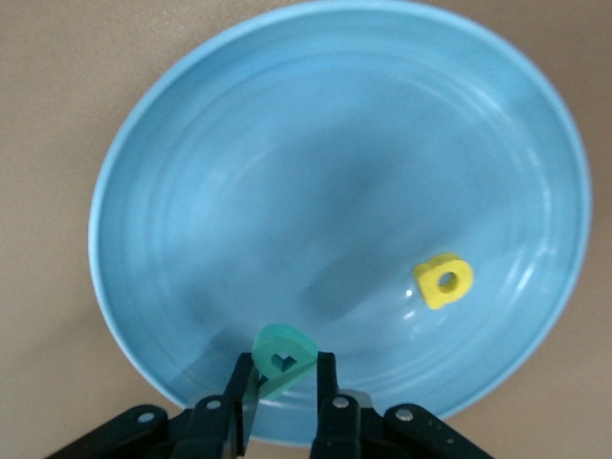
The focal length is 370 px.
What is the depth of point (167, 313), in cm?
16.1
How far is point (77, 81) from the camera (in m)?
0.134
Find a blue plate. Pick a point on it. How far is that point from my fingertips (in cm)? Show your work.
Where the fingertips would meet: at (285, 373), depth ≈ 16.4 cm
Blue plate: at (335, 143), depth ≈ 14.7 cm
Ahead = object depth − fingertip depth = 14.7 − 16.4 = -1.7 cm
Right of the fingertips ≈ 2.1 cm
Down from the fingertips ≈ -9.8 cm
Distance = √(ahead² + right² + down²) = √((-1.7)² + 2.1² + (-9.8)²) = 10.2 cm
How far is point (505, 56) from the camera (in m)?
0.120
